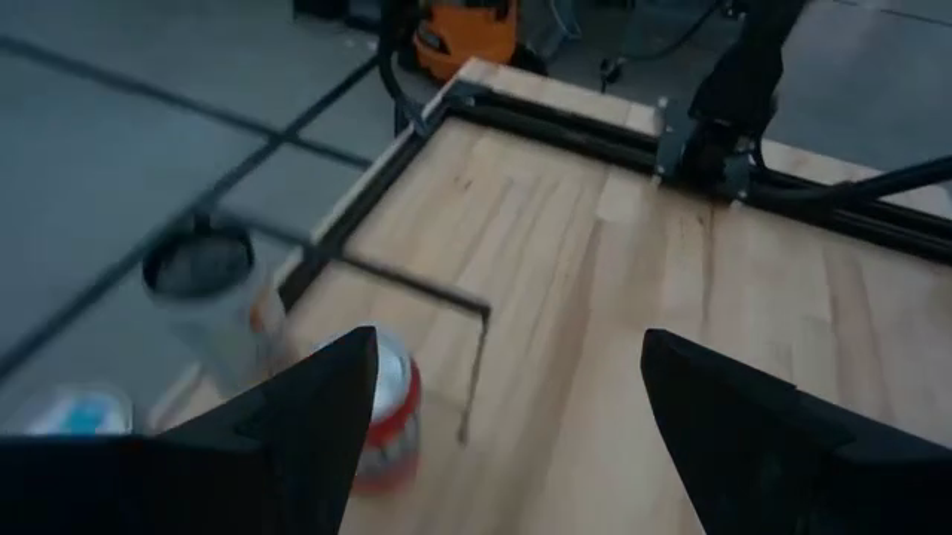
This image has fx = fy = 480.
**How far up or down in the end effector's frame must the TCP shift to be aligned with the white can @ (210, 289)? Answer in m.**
0.034 m down

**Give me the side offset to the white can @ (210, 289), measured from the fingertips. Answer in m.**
0.144 m left

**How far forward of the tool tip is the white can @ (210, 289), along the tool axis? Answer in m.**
0.123 m

